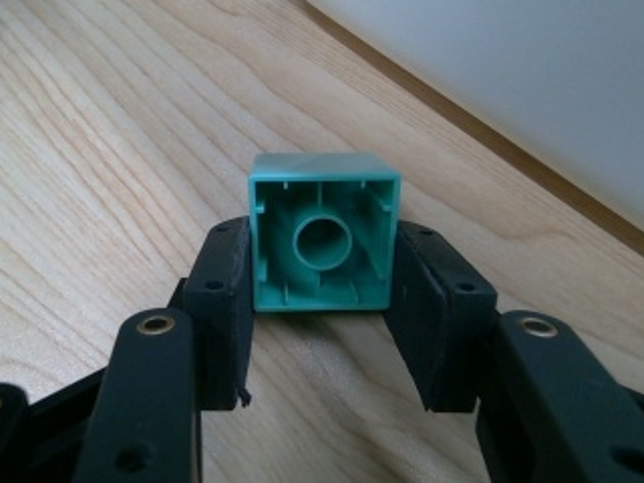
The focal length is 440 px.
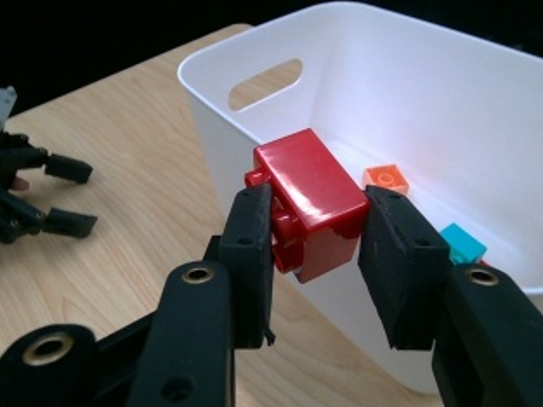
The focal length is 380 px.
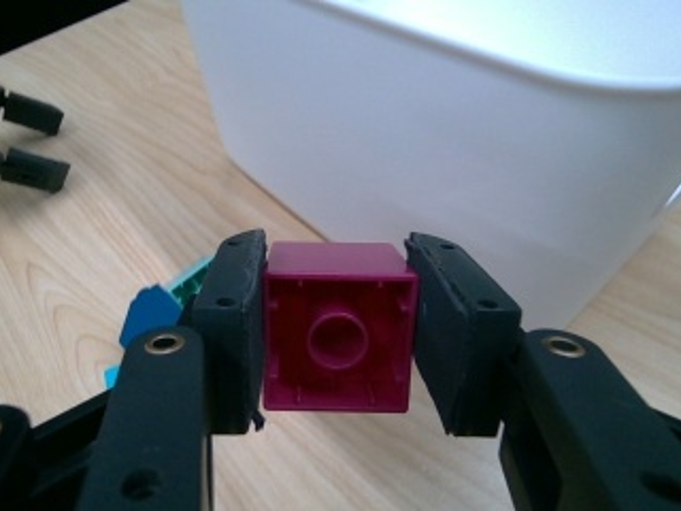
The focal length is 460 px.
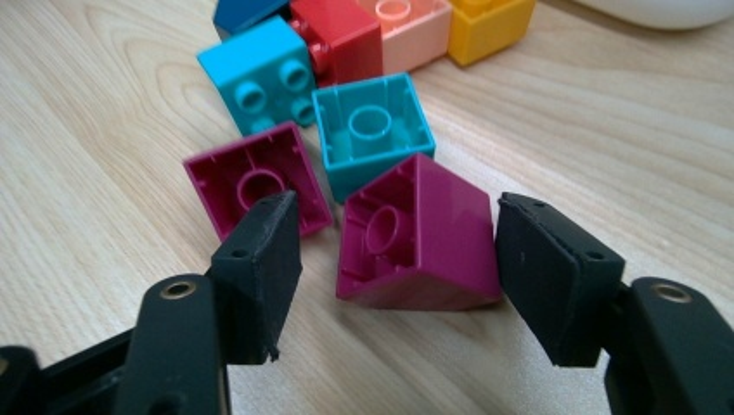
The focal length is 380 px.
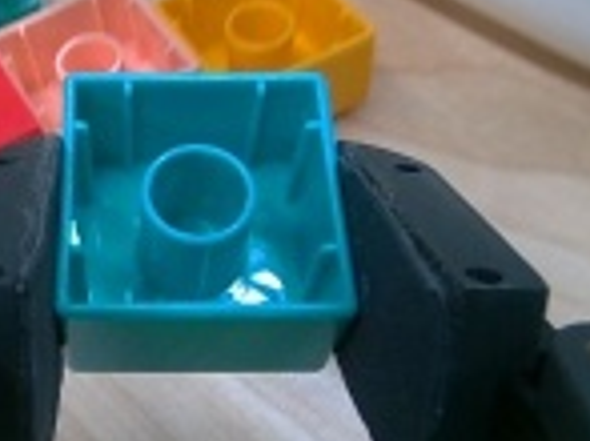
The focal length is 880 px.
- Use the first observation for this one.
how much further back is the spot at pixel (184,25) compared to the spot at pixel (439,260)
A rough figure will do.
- About 8 cm.
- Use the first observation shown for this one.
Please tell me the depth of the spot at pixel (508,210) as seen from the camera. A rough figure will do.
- I'd say 13 cm.
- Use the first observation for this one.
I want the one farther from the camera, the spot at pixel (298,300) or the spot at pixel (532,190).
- The spot at pixel (532,190) sits farther back.
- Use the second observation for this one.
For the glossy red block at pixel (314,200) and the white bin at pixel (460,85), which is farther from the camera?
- The white bin, it's more distant.
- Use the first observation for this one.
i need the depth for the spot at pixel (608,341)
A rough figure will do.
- About 11 cm from the camera.
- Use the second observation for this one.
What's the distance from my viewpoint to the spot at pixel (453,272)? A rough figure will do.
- The depth is 7 cm.
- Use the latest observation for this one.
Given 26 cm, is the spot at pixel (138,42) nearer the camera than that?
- Yep.
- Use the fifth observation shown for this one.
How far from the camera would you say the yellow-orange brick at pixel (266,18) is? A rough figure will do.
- Around 17 cm.
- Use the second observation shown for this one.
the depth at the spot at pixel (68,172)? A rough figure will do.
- Approximately 39 cm.
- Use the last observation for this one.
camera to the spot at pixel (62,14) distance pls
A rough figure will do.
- Depth: 17 cm.
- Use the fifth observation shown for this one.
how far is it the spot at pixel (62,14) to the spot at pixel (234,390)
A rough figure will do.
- About 8 cm apart.
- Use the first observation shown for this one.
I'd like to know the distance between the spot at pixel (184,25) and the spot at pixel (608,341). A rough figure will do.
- Looks like 17 cm.
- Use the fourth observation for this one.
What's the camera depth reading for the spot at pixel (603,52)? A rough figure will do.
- Close to 15 cm.
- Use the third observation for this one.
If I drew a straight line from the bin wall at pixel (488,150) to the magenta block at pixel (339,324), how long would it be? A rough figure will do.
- Around 8 cm.
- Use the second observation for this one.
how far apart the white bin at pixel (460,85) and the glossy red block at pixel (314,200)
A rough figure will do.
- My estimate is 24 cm.
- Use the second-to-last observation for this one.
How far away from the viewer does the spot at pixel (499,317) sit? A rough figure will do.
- Maybe 10 cm.
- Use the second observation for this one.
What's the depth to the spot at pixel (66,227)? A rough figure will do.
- About 33 cm from the camera.
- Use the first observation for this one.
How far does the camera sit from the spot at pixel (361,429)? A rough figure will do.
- That's 10 cm.
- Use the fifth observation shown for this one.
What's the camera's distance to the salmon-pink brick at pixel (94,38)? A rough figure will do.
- About 16 cm from the camera.
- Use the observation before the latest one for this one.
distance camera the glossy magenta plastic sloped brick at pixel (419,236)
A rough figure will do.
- Looks like 8 cm.
